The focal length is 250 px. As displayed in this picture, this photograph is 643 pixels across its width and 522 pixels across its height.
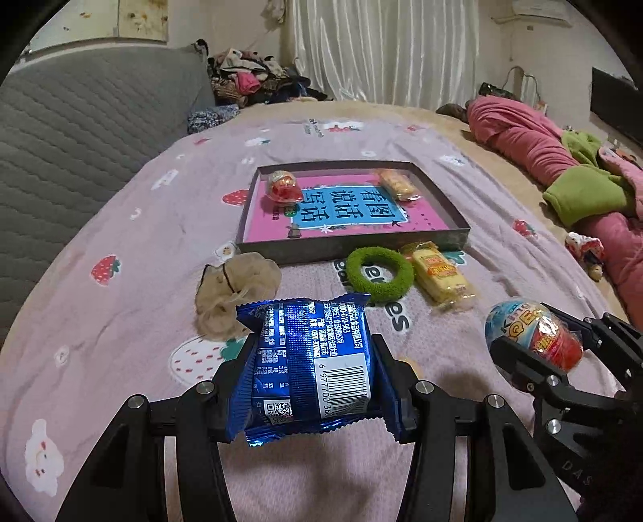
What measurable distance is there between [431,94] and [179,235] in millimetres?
3001

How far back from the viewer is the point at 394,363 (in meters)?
0.09

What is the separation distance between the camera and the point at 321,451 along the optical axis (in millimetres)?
143

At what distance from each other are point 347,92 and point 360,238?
2393 mm

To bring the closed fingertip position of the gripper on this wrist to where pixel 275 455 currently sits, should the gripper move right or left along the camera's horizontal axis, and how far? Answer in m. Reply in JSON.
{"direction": "left", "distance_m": 0.030}

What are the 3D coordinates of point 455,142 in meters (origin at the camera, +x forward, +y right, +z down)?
(0.694, 0.493, -0.475)

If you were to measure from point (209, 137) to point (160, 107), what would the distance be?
386mm

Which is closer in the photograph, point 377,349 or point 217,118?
point 377,349

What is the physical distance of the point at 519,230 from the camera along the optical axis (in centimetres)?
32.3

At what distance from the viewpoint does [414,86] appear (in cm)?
195.1

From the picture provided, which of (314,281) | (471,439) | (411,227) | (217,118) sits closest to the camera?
(471,439)

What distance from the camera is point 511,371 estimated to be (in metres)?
0.10

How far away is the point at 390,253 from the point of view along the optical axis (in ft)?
0.90

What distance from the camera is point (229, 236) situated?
1.057 ft

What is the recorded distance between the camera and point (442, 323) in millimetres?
213

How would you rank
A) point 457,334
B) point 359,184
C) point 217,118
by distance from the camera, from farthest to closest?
point 217,118 → point 359,184 → point 457,334

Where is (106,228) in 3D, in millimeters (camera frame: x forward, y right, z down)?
(347, -411, -92)

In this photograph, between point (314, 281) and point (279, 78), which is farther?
point (279, 78)

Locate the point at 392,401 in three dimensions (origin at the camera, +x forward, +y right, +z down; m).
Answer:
(0.074, 0.026, 0.043)

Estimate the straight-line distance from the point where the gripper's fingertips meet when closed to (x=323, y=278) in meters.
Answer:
0.15

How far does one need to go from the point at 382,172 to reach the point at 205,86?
1.47m

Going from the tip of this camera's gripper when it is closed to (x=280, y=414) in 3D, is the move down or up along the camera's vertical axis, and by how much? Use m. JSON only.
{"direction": "down", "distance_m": 0.021}

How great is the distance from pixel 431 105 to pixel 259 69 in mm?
1939

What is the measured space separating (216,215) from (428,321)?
329 millimetres

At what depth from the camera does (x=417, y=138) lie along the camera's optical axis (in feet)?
2.07

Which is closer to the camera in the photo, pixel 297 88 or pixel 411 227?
pixel 411 227

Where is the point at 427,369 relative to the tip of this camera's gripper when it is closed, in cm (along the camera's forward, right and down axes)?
(5.1, 9.2, 4.4)
